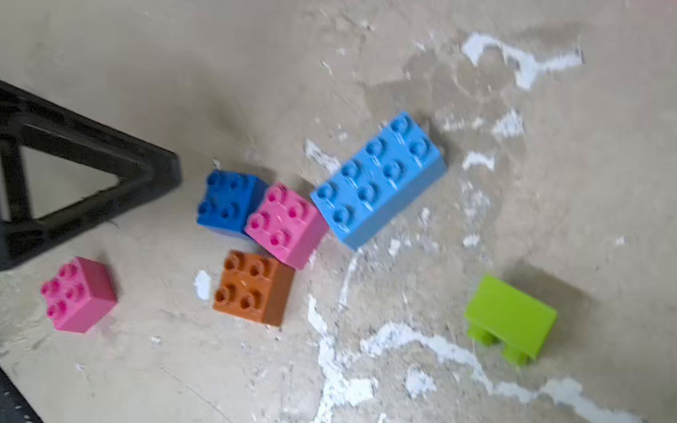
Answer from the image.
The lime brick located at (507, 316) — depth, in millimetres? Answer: About 167mm
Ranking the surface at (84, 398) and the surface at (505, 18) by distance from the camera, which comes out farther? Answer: The surface at (84, 398)
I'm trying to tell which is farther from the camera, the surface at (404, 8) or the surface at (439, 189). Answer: The surface at (404, 8)
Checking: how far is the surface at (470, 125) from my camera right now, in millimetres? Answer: About 235mm
